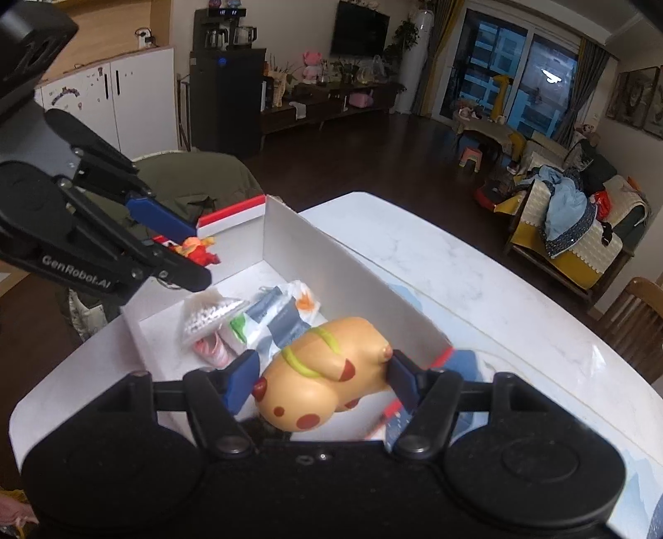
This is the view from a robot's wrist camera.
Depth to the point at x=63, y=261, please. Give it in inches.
About 3.5 in from the camera.
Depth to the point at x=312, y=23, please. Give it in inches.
About 87.3 in from the camera.
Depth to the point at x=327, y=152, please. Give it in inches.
About 99.3 in from the camera.
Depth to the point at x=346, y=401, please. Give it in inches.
About 5.5 in from the camera.
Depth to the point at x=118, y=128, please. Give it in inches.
About 51.2 in from the camera.
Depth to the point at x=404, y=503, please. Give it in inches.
About 1.6 in from the camera.
